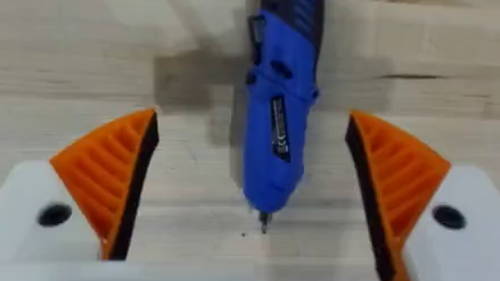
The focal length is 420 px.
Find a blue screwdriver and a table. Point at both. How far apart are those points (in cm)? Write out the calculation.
Blue screwdriver: at (278, 91), depth ≈ 29.0 cm
Table: at (488, 7), depth ≈ 33.0 cm
Offset across the image ≈ 18.3 cm
Depth offset = 33.0 - 29.0 = 4.0 cm
Straight-line distance = √(offset across the image² + depth offset²) = √(18.3² + 4.0²) = 18.7 cm
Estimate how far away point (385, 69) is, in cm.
33.6
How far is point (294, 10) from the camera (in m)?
0.281
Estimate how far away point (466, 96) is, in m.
0.348
